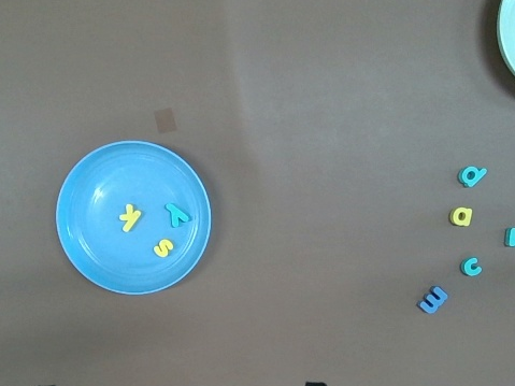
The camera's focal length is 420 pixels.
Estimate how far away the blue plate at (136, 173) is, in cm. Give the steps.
True size ≈ 19.6 cm
Opposite edges: (56, 217), (210, 217)
Size in the image = 210 - 56 = 154 px
Distance from the camera = focal length · true size / size in the image = 420 · 19.6 / 154 = 53.5 cm
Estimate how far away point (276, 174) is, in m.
0.55
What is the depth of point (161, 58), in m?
0.53
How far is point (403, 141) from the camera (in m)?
0.55
